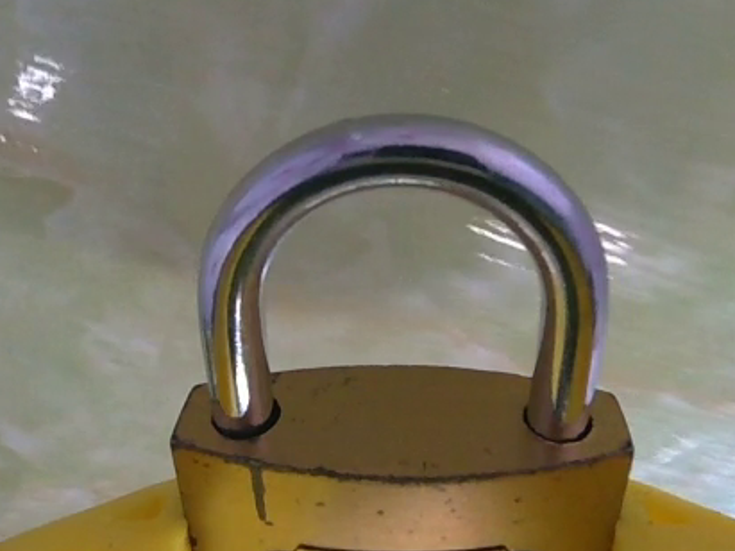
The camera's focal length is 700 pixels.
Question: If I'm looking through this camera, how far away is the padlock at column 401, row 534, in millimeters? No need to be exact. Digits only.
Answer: 70

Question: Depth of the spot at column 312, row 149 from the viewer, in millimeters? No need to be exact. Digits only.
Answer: 61

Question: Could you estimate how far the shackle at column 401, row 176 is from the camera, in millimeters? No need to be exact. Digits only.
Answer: 61

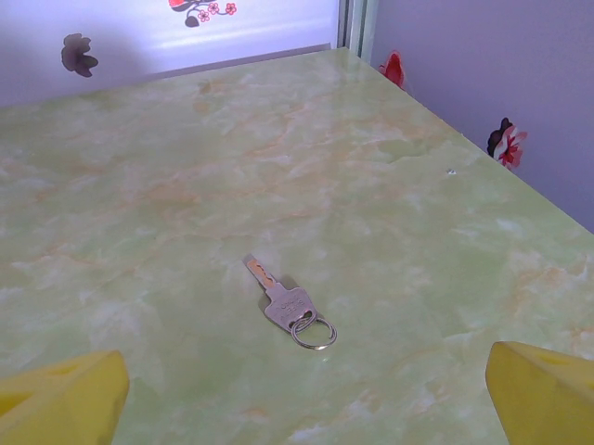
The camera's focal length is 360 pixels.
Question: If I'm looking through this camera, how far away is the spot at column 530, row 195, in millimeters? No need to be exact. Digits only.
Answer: 247

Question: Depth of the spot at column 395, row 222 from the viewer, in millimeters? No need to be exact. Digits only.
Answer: 230

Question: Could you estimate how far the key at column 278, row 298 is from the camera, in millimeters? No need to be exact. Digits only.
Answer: 191

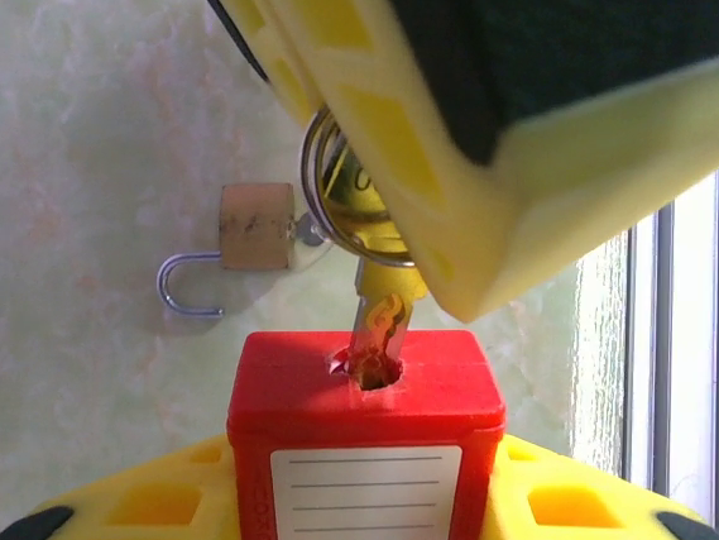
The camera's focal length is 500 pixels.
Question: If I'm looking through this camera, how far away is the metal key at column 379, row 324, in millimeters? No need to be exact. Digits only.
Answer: 69

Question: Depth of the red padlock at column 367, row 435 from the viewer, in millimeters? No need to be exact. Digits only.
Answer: 66

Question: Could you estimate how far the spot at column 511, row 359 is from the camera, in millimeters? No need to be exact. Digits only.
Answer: 266

